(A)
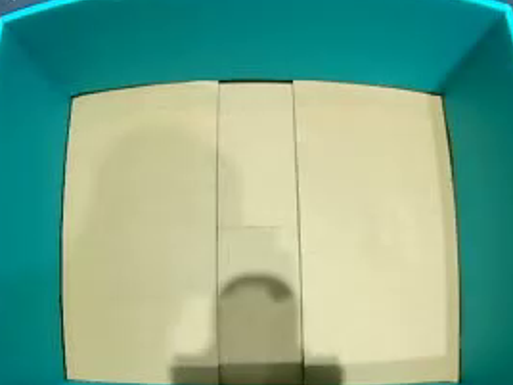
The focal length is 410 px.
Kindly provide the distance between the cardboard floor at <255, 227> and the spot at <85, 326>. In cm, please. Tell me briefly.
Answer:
About 17.3 centimeters, straight-line.
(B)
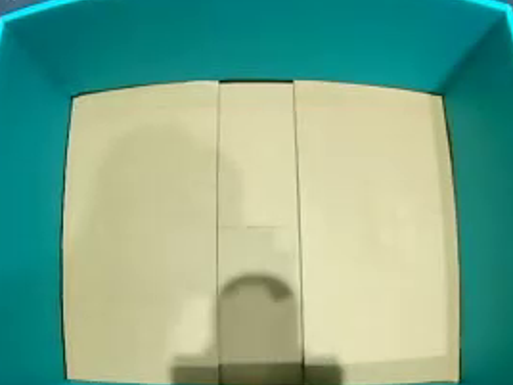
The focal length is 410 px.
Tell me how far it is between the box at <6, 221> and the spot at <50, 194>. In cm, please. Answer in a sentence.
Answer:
I'd say 7.5 centimeters.
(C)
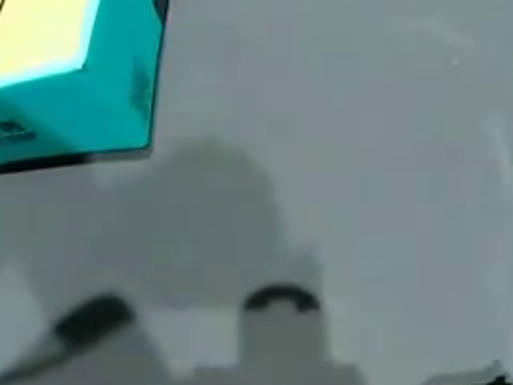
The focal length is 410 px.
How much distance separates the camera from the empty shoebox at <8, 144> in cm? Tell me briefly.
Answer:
Around 29.8 centimeters.
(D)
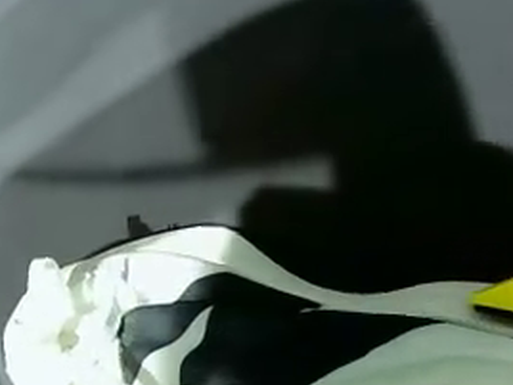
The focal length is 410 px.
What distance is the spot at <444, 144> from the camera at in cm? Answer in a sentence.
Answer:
It's roughly 14.0 centimeters from the lens.
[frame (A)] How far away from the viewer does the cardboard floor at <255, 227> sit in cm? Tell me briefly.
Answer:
Roughly 33.6 centimeters from the viewpoint.
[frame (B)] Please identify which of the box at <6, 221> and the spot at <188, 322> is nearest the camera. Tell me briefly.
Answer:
Going with the box at <6, 221>.
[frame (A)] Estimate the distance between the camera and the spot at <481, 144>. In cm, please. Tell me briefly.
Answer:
About 29.2 centimeters from the camera.
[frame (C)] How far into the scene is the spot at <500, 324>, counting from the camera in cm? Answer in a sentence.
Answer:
I'd estimate 29.6 centimeters.
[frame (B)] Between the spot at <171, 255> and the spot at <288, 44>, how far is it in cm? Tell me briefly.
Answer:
~19.7 centimeters
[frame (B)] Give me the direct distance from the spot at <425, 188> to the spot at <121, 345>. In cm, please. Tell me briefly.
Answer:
Straight line: 30.0 centimeters.
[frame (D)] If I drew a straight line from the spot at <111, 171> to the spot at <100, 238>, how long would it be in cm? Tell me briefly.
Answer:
Roughly 3.7 centimeters.
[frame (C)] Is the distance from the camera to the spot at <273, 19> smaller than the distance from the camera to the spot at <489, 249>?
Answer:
Nope
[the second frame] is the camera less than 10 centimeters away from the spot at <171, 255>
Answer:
Nope
